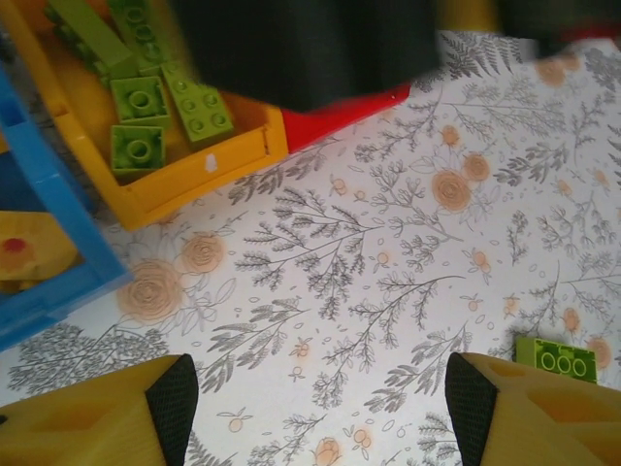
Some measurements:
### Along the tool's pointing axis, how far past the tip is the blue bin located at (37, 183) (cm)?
Around 6.9 centimetres

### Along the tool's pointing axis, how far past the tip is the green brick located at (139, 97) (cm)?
Around 20.1 centimetres

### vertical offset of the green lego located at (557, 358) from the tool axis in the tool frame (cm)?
Down by 15.1 centimetres

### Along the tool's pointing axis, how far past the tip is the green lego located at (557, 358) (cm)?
Around 15.9 centimetres

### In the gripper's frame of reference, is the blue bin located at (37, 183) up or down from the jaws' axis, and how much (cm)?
Up by 2.6 centimetres

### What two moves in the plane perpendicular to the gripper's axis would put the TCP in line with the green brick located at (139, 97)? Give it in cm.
Left by 12.2 centimetres and up by 4.4 centimetres

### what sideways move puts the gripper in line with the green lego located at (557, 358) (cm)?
Right by 19.4 centimetres

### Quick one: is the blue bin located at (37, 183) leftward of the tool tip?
Yep

